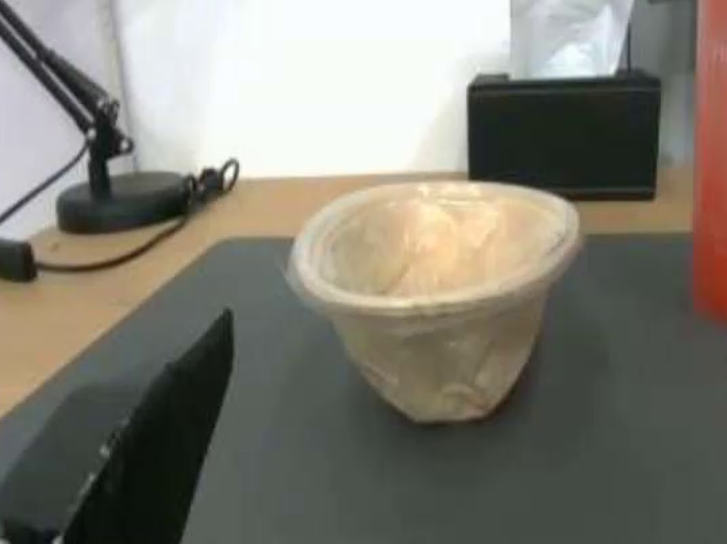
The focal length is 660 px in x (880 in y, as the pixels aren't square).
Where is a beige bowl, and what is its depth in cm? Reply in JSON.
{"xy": [454, 340], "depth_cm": 28.9}
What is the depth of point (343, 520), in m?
0.285
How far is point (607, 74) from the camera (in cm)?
69.4
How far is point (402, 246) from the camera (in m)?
0.414
